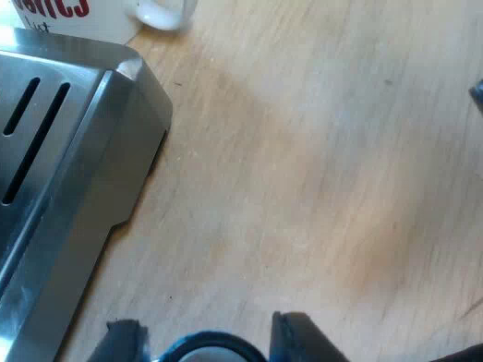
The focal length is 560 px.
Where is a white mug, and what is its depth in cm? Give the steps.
Pixel: (108, 20)
Edge pixels: (22, 21), (187, 21)
Span in pixels = 187 - 22 = 165 px
Physical span: about 9.9 cm
Distance = focal length * physical span / span in pixels = 560 * 9.9 / 165 = 33.6 cm
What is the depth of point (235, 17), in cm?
34.7
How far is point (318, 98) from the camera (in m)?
0.311
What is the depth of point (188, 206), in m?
0.291
